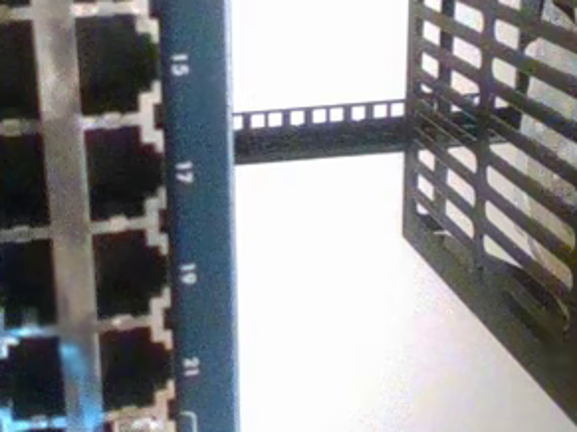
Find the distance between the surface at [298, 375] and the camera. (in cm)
Around 414.5cm.
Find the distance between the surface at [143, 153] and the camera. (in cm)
Around 15.6cm.
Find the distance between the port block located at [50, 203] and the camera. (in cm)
Around 15.4cm.
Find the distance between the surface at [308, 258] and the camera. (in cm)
Around 373.1cm.
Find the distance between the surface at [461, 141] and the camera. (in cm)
Around 54.7cm.
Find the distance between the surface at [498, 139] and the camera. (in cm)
Around 50.1cm.
